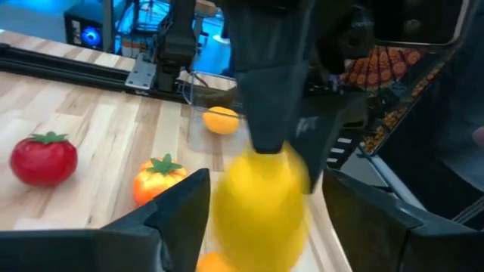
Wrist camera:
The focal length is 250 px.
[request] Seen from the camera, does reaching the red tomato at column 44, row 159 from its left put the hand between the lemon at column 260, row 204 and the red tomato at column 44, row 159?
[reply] no
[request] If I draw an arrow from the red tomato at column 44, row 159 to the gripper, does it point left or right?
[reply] right
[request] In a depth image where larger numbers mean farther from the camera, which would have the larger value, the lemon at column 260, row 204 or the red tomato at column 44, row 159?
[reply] the red tomato
